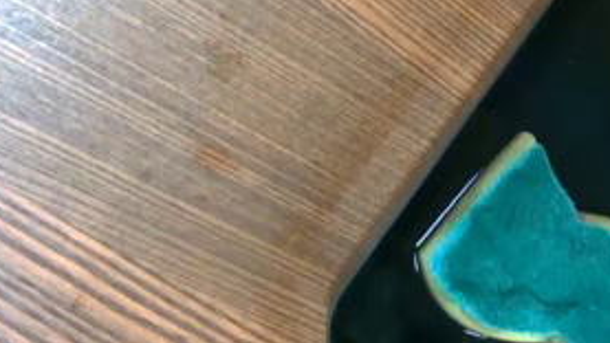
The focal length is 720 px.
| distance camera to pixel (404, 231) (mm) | 291 |
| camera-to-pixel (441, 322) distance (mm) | 295 |
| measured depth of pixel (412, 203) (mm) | 290 |
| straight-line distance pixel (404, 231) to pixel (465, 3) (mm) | 98 |
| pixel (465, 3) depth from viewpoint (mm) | 290 |
